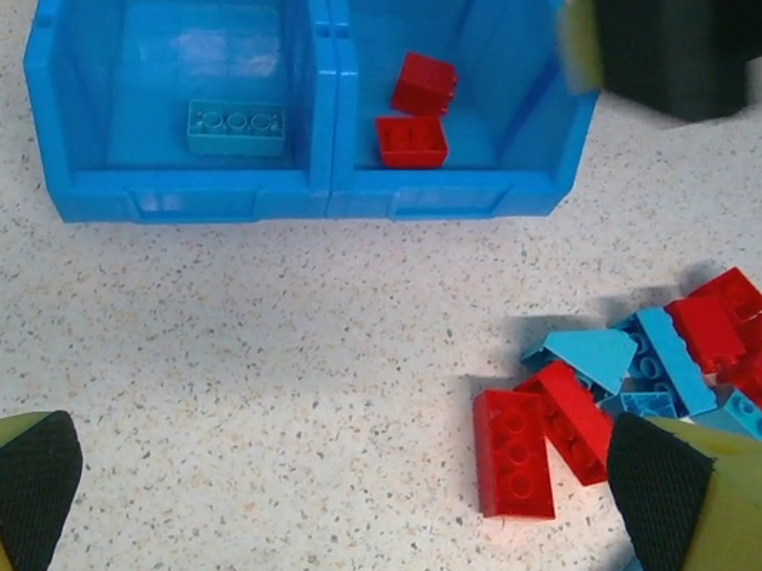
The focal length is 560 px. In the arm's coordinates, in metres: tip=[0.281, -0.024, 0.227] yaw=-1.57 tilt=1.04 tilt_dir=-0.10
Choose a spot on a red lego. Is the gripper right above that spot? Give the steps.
Red lego: at (512, 457)
Spot straight below the gripper: (273, 535)
Error right in the image ≈ 0.120 m
Error up in the image ≈ 0.037 m
Image right, in the arm's axes = (cos(yaw), sin(yaw)) = (cos(-1.57), sin(-1.57)) = (0.001, -1.000)
Image up, in the arm's axes = (-sin(yaw), cos(yaw)) = (1.000, 0.001)
Move = error right × image right + error up × image up = 0.120 × (0.001, -1.000) + 0.037 × (1.000, 0.001) = (0.037, -0.120) m
Target = tip + move = (0.281, -0.024) + (0.037, -0.120) = (0.318, -0.144) m
Length of the move = √(0.037² + (-0.120)²) = 0.126 m
Lined up (within 0.02 m)? 0.126 ≥ 0.02, so no
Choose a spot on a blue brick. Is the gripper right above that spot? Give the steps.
Blue brick: at (664, 368)
Spot straight below the gripper: (273, 535)
Error right in the image ≈ 0.218 m
Error up in the image ≈ 0.088 m
Image right, in the arm's axes = (cos(yaw), sin(yaw)) = (cos(-1.57), sin(-1.57)) = (0.001, -1.000)
Image up, in the arm's axes = (-sin(yaw), cos(yaw)) = (1.000, 0.001)
Move = error right × image right + error up × image up = 0.218 × (0.001, -1.000) + 0.088 × (1.000, 0.001) = (0.088, -0.218) m
Target = tip + move = (0.281, -0.024) + (0.088, -0.218) = (0.369, -0.242) m
Length of the move = √(0.088² + (-0.218)²) = 0.235 m
Lined up (within 0.02 m)? 0.235 ≥ 0.02, so no
